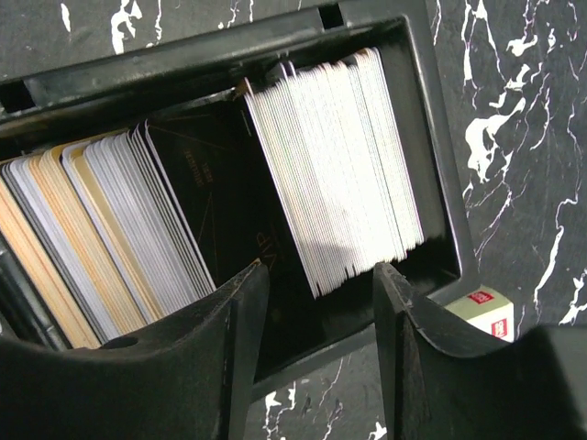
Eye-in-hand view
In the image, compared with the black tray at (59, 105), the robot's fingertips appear lower.
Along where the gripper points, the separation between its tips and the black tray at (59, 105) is 9 millimetres.
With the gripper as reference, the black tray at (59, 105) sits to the left.
